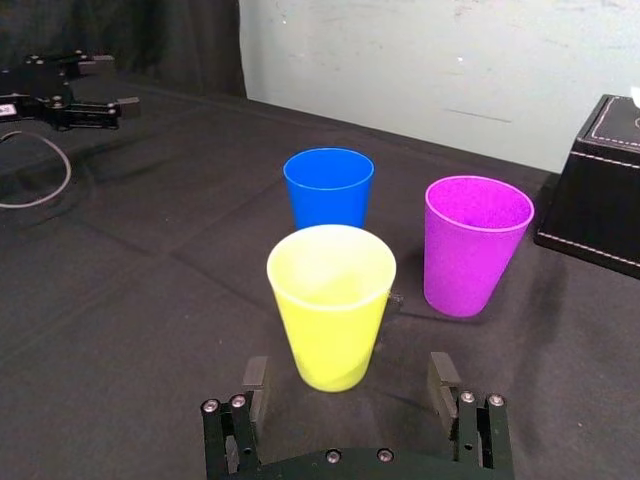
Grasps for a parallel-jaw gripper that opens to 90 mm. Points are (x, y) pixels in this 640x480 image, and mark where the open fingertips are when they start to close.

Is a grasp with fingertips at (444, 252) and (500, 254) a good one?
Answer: No

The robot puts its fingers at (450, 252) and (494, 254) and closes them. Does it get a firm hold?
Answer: No

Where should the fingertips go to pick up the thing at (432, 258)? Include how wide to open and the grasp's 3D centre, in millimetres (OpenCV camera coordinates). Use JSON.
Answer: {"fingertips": [[404, 224], [537, 255]], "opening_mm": 85, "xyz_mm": [94, -5, 258]}

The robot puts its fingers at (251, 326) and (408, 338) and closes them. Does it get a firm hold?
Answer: Yes

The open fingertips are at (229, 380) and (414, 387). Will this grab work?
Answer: No

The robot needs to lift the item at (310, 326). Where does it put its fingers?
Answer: [[253, 303], [410, 303]]

